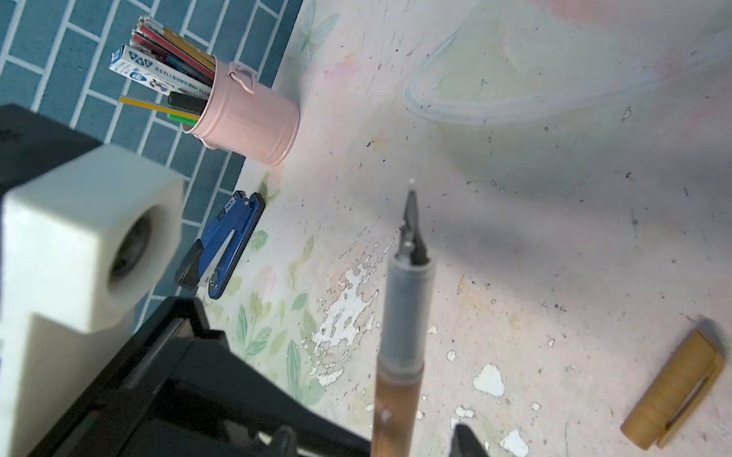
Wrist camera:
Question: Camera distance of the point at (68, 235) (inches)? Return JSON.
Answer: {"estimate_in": 3.1}

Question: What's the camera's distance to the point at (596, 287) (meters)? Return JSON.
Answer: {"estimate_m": 0.231}

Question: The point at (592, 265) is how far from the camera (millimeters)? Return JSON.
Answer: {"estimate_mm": 235}

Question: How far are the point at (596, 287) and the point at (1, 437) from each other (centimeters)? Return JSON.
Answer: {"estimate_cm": 25.9}

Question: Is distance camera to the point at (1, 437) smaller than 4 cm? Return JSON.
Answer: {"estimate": false}

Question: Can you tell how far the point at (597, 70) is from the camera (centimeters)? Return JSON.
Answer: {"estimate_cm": 25.7}

